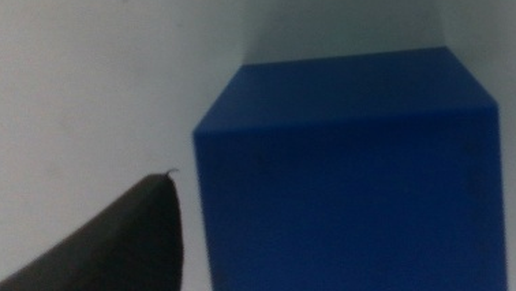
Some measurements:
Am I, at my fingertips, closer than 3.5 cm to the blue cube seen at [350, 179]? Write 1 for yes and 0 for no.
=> 1
